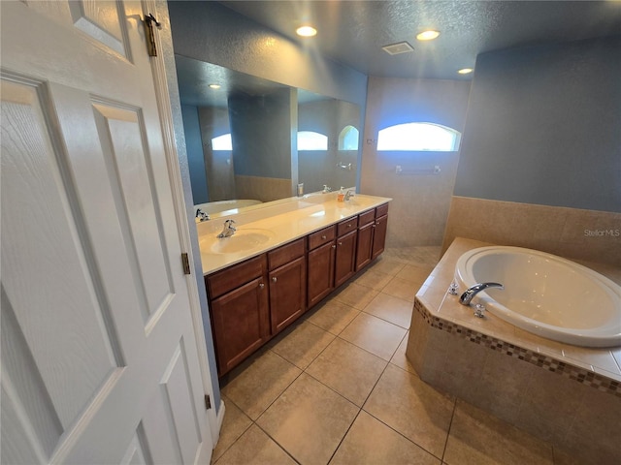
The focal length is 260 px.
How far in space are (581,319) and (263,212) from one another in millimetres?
2450

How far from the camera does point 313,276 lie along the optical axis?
6.98 feet

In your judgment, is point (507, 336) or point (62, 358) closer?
point (62, 358)

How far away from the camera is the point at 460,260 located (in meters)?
2.09

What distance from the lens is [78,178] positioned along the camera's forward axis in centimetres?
46

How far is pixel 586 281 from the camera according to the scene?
6.11 feet

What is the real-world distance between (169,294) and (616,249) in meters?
3.19

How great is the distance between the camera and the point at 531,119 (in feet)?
7.24

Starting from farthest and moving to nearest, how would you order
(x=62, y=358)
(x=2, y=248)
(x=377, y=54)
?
(x=377, y=54) > (x=62, y=358) > (x=2, y=248)

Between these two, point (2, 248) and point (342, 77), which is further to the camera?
point (342, 77)

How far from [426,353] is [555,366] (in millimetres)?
595

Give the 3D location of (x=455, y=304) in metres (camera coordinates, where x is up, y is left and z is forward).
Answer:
(-0.45, -0.91, 1.61)

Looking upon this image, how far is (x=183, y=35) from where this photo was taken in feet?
4.62

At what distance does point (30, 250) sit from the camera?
1.24 ft

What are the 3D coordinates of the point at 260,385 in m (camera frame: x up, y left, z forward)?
(-0.96, 0.31, 1.61)

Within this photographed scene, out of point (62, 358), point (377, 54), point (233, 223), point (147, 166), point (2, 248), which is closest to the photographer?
point (2, 248)

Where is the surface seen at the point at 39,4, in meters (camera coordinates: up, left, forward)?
(0.35, 0.42, 0.40)

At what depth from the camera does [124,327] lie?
585 millimetres

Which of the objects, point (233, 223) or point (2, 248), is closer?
point (2, 248)

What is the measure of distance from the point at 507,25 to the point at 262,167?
6.71ft

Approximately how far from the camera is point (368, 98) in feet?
10.5

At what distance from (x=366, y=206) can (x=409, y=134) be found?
4.83ft

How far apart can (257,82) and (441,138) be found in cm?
264
